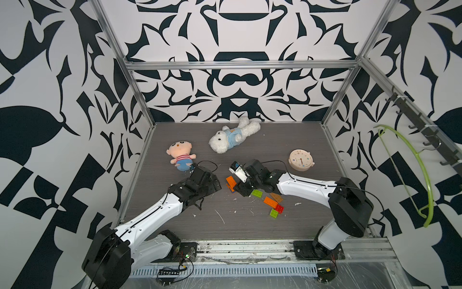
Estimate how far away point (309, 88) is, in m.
1.077
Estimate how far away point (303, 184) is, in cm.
55.6
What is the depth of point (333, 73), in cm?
100.5
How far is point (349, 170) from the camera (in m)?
1.032
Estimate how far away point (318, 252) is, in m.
0.668
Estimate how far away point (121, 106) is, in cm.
95.4
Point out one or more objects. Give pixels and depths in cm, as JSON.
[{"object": "red 2x2 lego brick", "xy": [280, 209], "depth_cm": 85.1}, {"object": "lime green 2x2 lego brick", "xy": [274, 213], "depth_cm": 83.8}, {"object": "white teddy bear blue shirt", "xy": [222, 140], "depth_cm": 102.6}, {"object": "plush doll striped shirt", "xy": [181, 150], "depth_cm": 98.2}, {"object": "white slotted cable duct", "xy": [267, 269], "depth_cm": 71.6}]
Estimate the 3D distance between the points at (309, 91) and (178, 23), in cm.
79.6
